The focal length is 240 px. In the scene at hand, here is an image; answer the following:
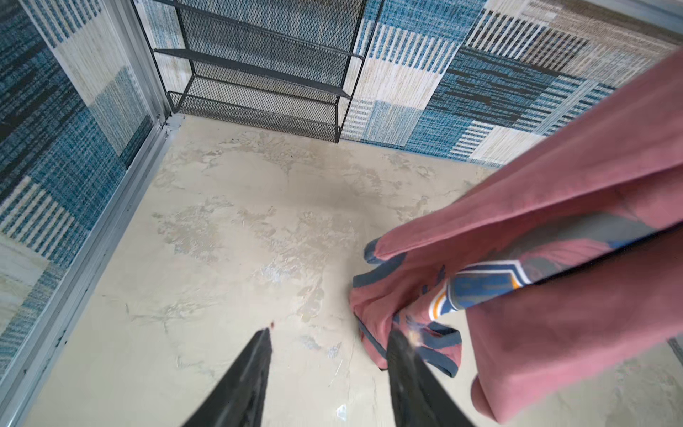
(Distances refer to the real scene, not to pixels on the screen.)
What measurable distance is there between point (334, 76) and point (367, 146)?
0.622 feet

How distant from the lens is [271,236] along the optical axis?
451mm

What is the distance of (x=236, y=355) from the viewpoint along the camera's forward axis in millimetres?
344

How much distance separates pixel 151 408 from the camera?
0.977ft

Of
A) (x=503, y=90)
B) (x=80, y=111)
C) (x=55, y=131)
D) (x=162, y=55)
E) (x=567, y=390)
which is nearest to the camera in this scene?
(x=55, y=131)

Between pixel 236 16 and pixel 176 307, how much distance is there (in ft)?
1.59

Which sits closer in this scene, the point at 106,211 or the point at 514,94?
the point at 106,211

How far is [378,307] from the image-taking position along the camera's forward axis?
0.30m

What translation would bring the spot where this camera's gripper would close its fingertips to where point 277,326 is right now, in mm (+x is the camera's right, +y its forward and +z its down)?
(-79, 280, 124)

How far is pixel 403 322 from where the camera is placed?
0.850 feet

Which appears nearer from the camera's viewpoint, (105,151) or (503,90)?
(105,151)

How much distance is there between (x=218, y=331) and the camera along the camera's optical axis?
355 mm

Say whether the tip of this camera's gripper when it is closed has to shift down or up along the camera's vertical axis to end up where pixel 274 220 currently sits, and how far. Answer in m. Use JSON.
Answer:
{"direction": "up", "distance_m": 0.026}

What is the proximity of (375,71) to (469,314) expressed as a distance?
0.50 m

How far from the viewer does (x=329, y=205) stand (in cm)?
51.7

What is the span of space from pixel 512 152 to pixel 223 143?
0.80 meters

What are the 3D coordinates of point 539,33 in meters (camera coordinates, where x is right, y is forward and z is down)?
(0.418, 0.471, -0.319)

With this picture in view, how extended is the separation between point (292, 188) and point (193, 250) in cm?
21.6

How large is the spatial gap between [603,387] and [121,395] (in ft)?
2.52

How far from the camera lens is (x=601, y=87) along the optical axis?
0.56m

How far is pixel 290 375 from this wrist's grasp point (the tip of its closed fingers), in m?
0.31

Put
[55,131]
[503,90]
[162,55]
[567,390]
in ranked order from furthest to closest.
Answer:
[503,90]
[162,55]
[567,390]
[55,131]

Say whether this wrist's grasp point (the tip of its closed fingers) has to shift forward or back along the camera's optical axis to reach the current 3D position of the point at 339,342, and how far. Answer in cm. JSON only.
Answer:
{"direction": "forward", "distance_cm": 28.6}

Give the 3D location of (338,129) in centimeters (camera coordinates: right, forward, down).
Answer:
(2.1, 52.4, -15.7)

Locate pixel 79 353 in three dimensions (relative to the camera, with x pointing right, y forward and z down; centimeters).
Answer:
(-32.4, 31.1, 18.0)

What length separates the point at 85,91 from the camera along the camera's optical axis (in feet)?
1.29

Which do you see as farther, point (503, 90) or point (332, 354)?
point (503, 90)
